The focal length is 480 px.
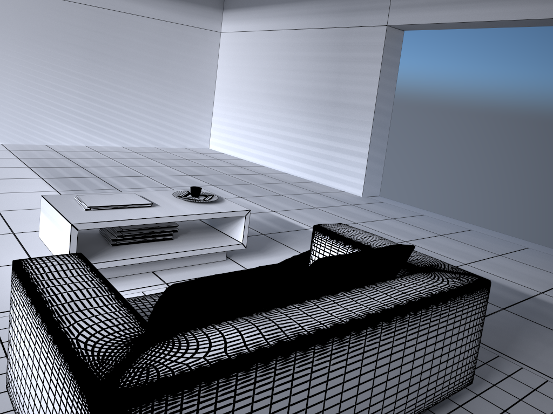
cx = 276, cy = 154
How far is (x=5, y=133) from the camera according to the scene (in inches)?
276

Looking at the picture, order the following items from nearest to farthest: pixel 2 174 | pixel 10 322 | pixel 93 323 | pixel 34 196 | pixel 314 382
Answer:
pixel 93 323 → pixel 314 382 → pixel 10 322 → pixel 34 196 → pixel 2 174

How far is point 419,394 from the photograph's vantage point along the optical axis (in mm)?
1774

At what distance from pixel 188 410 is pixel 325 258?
0.74 meters

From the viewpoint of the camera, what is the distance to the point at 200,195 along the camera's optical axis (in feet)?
11.5

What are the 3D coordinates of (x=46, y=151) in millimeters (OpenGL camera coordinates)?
(-3286, 35, -6807)

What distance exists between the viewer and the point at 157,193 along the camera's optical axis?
3469mm

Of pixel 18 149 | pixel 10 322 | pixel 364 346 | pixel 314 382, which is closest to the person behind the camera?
pixel 314 382

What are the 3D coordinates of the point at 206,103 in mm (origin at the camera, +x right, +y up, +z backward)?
(-1327, 958, -9033)

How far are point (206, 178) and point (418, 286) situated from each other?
471 cm

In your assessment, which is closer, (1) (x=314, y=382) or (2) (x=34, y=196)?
(1) (x=314, y=382)

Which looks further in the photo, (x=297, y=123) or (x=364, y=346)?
(x=297, y=123)

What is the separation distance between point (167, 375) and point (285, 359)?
1.10 ft

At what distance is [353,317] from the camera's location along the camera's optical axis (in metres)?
1.50

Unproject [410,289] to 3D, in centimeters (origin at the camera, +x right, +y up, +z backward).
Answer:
(50, -50, -177)

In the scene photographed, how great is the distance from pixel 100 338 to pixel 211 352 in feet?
0.93

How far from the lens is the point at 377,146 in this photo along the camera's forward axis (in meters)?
6.29

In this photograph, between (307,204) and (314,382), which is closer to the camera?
(314,382)

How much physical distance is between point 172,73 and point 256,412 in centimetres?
777

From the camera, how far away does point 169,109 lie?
858cm

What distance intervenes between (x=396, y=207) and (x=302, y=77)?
8.20ft

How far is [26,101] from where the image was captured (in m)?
7.10

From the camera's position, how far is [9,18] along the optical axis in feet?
22.3
